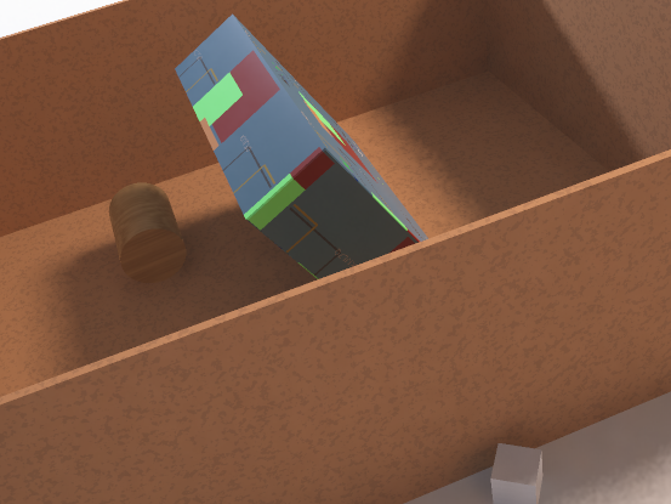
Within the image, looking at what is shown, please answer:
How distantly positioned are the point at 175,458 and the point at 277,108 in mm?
214

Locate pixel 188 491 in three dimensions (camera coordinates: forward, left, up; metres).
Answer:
(0.412, 0.070, -0.114)

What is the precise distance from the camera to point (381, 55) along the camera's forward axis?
2.518ft

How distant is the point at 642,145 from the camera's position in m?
0.607

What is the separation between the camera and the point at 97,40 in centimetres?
67.4

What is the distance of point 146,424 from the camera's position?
1.242 ft

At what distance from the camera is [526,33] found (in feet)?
2.344

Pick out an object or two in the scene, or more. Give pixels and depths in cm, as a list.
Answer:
- block [517, 476]: 45.1 cm
- box [290, 158]: 47.0 cm
- cylinder [146, 233]: 62.8 cm

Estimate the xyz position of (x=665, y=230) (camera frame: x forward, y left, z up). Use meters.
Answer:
(0.422, -0.161, 0.011)

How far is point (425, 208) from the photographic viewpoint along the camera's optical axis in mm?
670

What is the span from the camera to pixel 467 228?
37.9 cm

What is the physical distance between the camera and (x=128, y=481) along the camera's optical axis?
1.296ft

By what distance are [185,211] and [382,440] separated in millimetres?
346

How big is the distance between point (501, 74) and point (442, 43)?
0.063 m
